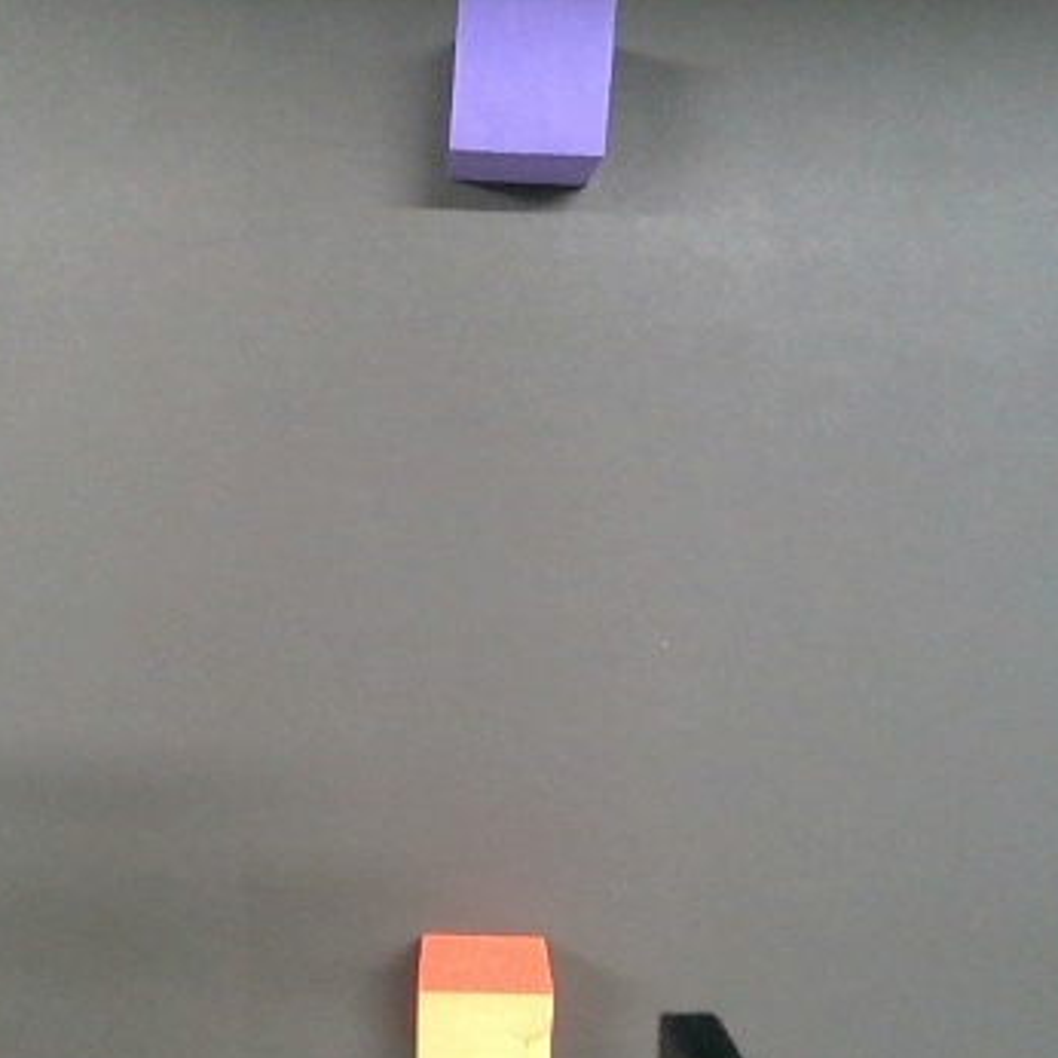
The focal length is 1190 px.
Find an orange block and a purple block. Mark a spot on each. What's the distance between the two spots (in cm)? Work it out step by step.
Orange block: pixel (484, 1028), depth ≈ 52.6 cm
Purple block: pixel (533, 84), depth ≈ 45.8 cm
Offset in the image plane ≈ 39.0 cm
Depth offset = 52.6 − 45.8 = 6.8 cm
Distance = √(offset in the image plane² + depth offset²) = √(39.0² + 6.8²) = 39.6 cm
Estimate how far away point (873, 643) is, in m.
0.540
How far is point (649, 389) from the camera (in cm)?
52.8
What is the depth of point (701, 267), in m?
0.517
